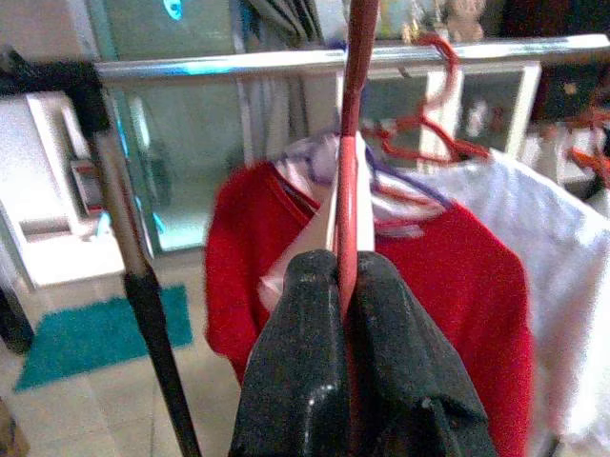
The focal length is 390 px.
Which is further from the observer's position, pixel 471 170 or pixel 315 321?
pixel 471 170

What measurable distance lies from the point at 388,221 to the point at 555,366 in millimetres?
212

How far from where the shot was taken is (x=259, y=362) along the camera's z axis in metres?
0.064

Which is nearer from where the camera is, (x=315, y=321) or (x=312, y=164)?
(x=315, y=321)

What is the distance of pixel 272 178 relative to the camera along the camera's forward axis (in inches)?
15.62

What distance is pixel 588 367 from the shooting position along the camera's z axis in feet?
1.148

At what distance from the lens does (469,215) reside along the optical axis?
0.377m

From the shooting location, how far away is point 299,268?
8.3cm

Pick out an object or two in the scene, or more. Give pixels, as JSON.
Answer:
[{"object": "red hanger", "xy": [351, 142]}]

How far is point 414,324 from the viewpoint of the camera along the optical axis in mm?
67

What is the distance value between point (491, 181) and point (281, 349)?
35.8 cm

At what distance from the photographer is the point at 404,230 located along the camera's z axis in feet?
1.246

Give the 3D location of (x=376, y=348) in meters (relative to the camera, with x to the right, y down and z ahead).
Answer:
(0.011, 0.020, 0.063)

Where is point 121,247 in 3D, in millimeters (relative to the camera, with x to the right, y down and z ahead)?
(-209, 22, 434)

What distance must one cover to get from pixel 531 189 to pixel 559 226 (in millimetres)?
40

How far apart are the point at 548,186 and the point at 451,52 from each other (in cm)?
16.2

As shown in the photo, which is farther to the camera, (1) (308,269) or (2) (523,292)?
(2) (523,292)

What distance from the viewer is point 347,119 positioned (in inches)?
3.61
